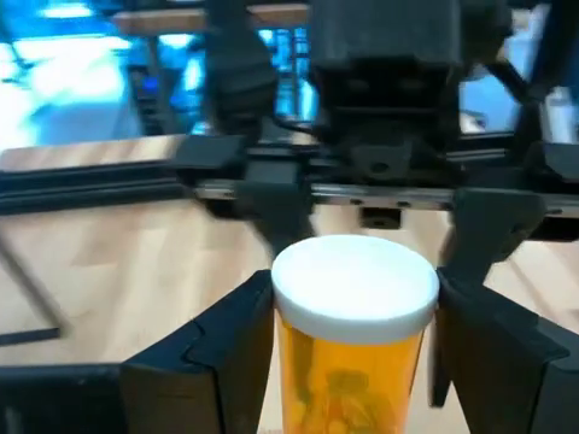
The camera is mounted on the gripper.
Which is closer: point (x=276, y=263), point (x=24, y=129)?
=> Point (x=276, y=263).
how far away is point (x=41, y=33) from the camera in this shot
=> 374.6 cm.
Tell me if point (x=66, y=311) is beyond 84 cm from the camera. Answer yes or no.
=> No.
